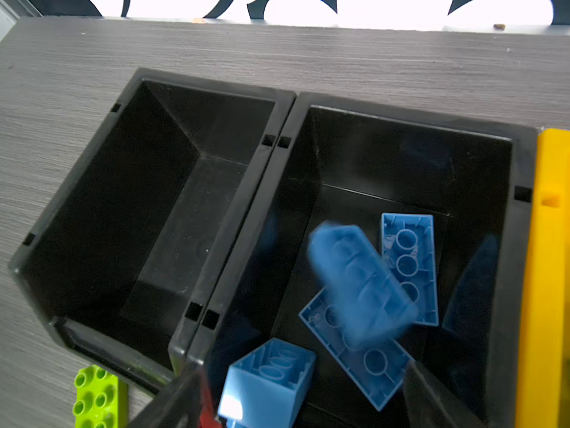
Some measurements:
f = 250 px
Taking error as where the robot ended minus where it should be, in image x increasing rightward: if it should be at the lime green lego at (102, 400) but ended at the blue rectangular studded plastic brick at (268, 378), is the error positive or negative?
Positive
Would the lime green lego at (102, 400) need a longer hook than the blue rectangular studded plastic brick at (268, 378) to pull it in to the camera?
Yes
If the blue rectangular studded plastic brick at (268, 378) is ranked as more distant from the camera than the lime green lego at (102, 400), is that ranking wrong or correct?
Wrong
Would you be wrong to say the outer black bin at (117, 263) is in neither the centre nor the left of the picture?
Yes
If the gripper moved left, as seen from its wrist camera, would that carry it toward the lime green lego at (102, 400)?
Yes
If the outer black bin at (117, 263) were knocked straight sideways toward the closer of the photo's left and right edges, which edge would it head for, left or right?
Left
